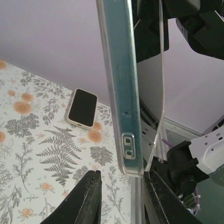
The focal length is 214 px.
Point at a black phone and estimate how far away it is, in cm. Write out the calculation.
Position in the image: (81, 108)
Opposite edges: (69, 104), (95, 113)
Size in the image = √((95 − 69)² + (113 − 104)²) = 28 px
Real size ≈ 7.8 cm
Depth = focal length × real size / size in the image = 214 × 7.8 / 28 = 59.6 cm
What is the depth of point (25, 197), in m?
0.382
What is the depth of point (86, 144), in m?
0.538
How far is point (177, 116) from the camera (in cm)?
78.8
